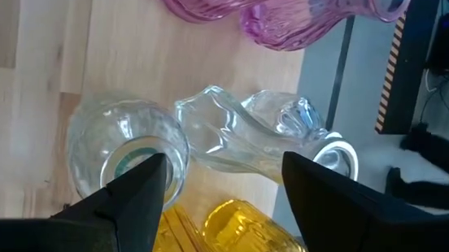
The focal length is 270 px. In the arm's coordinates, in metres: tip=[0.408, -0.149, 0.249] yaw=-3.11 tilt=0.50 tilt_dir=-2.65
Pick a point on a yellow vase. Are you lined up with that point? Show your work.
Yellow vase: at (242, 234)
Going straight down, the gripper lands at: (122, 107)
Offset right in the image ≈ 0.065 m
Offset up in the image ≈ -0.095 m
Image right, in the arm's axes = (cos(yaw), sin(yaw)) = (cos(-3.11), sin(-3.11)) = (-1.000, -0.032)
Image up, in the arm's axes = (-sin(yaw), cos(yaw)) = (0.032, -1.000)
Move = offset right × image right + offset up × image up = 0.065 × (-1.000, -0.032) + (-0.095) × (0.032, -1.000) = (-0.068, 0.093) m
Target = tip + move = (0.408, -0.149) + (-0.068, 0.093) = (0.340, -0.056) m
Length of the move = √((-0.068)² + 0.093²) = 0.115 m
Lined up (within 0.02 m)? 0.115 ≥ 0.02, so no
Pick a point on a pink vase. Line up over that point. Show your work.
Pink vase: at (286, 23)
Going straight down, the gripper lands at: (122, 107)
Offset right in the image ≈ 0.077 m
Offset up in the image ≈ 0.072 m
Image right, in the arm's axes = (cos(yaw), sin(yaw)) = (cos(-3.11), sin(-3.11)) = (-1.000, -0.032)
Image up, in the arm's axes = (-sin(yaw), cos(yaw)) = (0.032, -1.000)
Move = offset right × image right + offset up × image up = 0.077 × (-1.000, -0.032) + 0.072 × (0.032, -1.000) = (-0.075, -0.074) m
Target = tip + move = (0.408, -0.149) + (-0.075, -0.074) = (0.333, -0.223) m
Length of the move = √((-0.075)² + (-0.074)²) = 0.105 m
Lined up before moving (within 0.02 m)? 0.105 ≥ 0.02, so no
